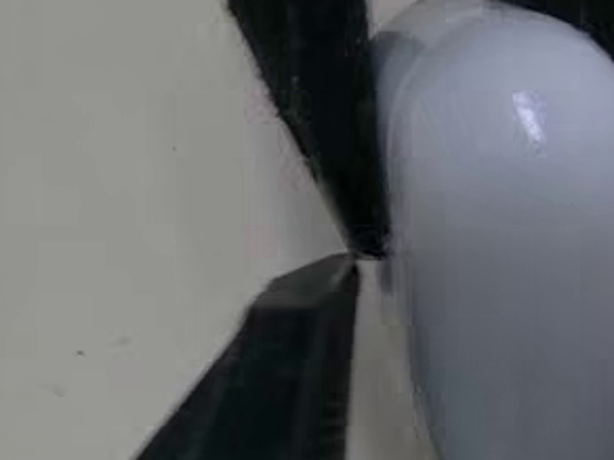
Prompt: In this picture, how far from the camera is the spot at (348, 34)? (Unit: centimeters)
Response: approx. 7.7 cm

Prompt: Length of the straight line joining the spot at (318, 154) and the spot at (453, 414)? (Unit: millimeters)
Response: approx. 28 mm

